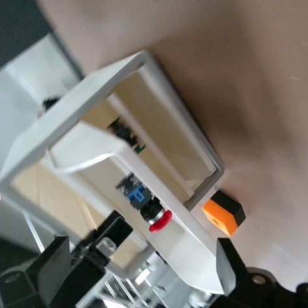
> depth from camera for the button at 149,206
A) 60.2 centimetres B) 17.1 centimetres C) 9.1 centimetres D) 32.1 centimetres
D)
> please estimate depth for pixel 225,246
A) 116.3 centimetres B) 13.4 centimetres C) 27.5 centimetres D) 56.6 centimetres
B)
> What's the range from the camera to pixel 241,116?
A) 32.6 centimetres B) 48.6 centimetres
A)
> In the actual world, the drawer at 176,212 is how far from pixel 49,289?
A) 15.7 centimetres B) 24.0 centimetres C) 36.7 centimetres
A)
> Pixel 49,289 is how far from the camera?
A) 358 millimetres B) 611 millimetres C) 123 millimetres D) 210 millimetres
C)
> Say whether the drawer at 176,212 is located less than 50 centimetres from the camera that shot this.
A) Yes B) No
A)
